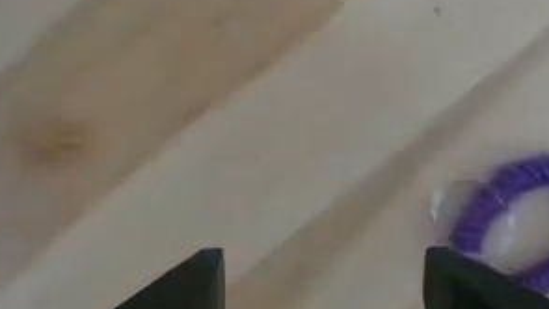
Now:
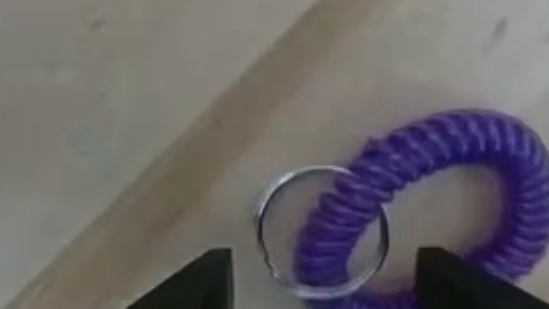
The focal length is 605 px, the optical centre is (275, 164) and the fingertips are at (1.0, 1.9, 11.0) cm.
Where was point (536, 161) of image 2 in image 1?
out of view
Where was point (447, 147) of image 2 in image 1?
out of view
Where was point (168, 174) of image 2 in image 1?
[388, 170]
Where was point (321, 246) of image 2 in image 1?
[469, 226]
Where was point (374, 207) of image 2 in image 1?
[502, 208]
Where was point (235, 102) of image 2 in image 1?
[430, 132]
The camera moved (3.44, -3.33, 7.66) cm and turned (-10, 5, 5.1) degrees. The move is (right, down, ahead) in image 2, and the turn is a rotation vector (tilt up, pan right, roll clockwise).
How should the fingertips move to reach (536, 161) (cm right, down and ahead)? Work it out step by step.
Same point in image 1: out of view, so can't triangulate
Estimated depth ≈ 11.6 cm
Right of the camera = (x - centre x) · depth / focal length = (536 - 275) · 11.6 / 605 = 5.0 cm
Down from the camera = (y - centre y) · depth / focal length = (161 - 164) · 11.6 / 605 = -0.1 cm
From the fingertips = (right, down, depth) - fingertips = (5.0, -0.1, 11.6) - (1.0, 1.9, 11.0) = (4.0, -2.0, 0.6) cm
Between the fingers? maybe
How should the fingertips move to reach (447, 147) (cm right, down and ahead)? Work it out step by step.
Same point in image 1: out of view, so can't triangulate
Estimated depth ≈ 11.0 cm
Right of the camera = (x - centre x) · depth / focal length = (447 - 275) · 11.0 / 605 = 3.1 cm
Down from the camera = (y - centre y) · depth / focal length = (147 - 164) · 11.0 / 605 = -0.3 cm
From the fingertips = (right, down, depth) - fingertips = (3.1, -0.3, 11.0) - (1.0, 1.9, 11.0) = (2.1, -2.2, 0.0) cm
Between the fingers? no
